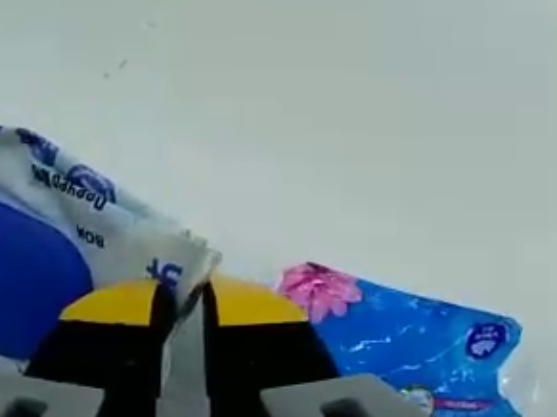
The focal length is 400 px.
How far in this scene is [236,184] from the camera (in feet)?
0.629

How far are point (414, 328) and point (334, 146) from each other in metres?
0.097

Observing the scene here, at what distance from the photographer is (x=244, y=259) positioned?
0.184 metres

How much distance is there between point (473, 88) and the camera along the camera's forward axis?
21.1 cm

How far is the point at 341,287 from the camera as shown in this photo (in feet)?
0.571

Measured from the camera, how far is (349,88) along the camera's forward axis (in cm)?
20.6

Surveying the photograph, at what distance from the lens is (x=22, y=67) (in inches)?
7.80

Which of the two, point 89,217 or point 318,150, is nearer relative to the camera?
point 89,217

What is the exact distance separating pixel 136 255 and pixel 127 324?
0.144 ft

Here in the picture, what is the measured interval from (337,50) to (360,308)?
0.443ft

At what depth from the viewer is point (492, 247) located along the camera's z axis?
0.192 metres

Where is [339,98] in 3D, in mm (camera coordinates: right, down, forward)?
(33, -55, 205)

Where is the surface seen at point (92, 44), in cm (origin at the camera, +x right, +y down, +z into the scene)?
(-10.7, -9.4, 20.4)

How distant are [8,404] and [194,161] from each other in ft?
0.499

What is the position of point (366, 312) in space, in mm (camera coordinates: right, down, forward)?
(40, 48, 175)

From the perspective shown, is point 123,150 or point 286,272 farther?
point 123,150

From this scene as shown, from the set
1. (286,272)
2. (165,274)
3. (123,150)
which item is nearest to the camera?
(165,274)

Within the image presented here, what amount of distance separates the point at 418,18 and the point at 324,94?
8.5cm

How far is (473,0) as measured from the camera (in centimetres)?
22.7

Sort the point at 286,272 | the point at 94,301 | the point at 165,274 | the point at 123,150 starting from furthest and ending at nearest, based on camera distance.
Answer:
the point at 123,150
the point at 286,272
the point at 165,274
the point at 94,301

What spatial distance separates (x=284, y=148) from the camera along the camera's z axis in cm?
19.7

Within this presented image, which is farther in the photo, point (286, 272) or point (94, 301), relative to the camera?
point (286, 272)

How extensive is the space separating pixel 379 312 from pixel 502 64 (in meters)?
0.164
